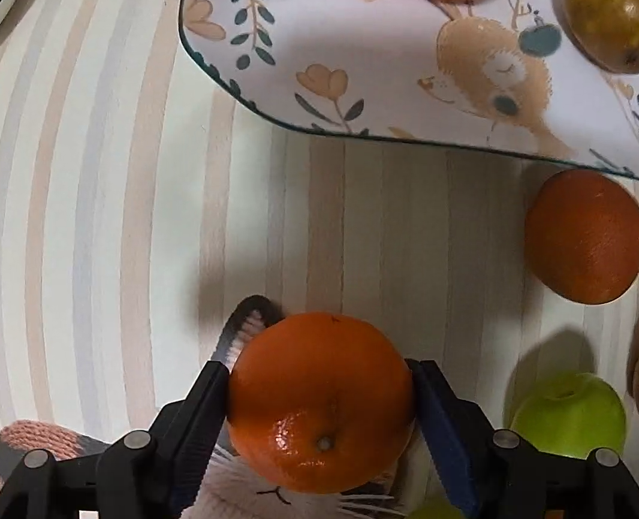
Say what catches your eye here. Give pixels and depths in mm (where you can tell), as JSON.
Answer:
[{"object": "tangerine", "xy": [319, 403], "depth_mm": 89}, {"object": "patterned plate", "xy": [255, 60], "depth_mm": 132}, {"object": "brownish fruit", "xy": [615, 16]}]

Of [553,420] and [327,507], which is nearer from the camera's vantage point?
[553,420]

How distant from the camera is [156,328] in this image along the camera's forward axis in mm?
142

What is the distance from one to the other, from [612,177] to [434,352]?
0.444ft

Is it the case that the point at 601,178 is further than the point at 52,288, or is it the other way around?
the point at 52,288

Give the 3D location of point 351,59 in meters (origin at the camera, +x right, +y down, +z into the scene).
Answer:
(0.013, -0.084, 0.138)

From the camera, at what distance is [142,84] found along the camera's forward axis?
0.145 meters

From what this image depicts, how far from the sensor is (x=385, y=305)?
0.470 feet

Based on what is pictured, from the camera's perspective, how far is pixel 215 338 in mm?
142

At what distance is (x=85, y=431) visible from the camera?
0.140 metres

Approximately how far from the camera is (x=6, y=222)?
0.468 ft

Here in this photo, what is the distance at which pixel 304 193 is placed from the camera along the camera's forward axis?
14.4 cm

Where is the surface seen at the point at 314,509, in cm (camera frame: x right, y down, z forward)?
(-0.2, 11.3, 14.0)

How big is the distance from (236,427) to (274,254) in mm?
69

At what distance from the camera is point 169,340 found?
142 mm

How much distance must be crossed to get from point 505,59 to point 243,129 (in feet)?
0.416

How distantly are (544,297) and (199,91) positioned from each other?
0.180 m
